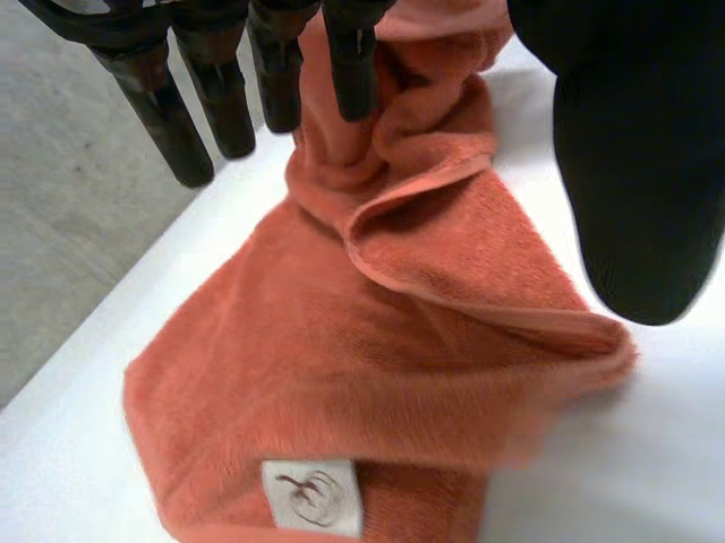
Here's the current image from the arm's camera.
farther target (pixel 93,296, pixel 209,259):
Pixel 93,296.
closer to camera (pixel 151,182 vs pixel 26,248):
Pixel 26,248.
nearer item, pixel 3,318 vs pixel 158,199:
Pixel 3,318.
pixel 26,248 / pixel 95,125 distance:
8.2 in.
